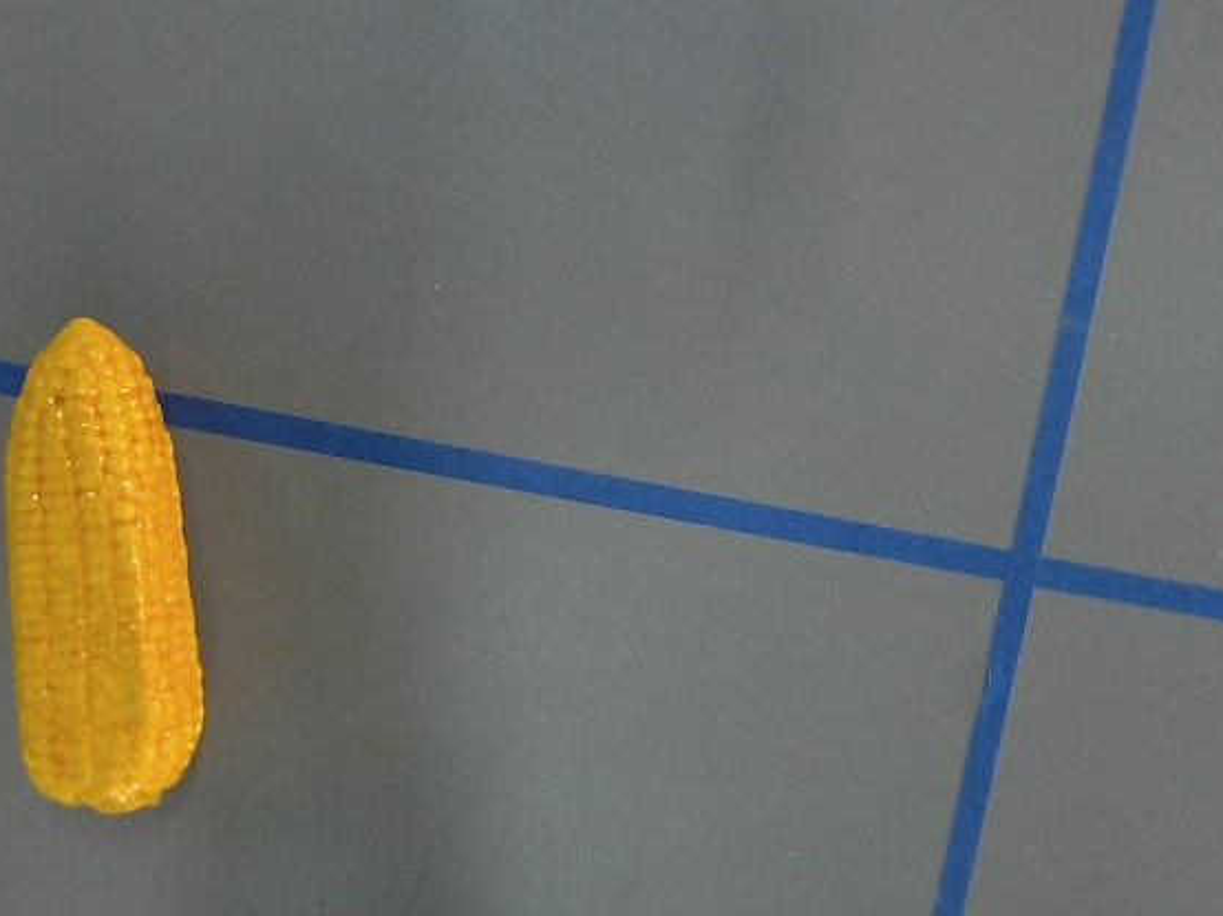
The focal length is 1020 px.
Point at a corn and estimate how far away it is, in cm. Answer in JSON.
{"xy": [102, 605], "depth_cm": 27.1}
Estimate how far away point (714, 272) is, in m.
0.313
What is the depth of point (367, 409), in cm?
31.0
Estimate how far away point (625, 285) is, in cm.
31.2
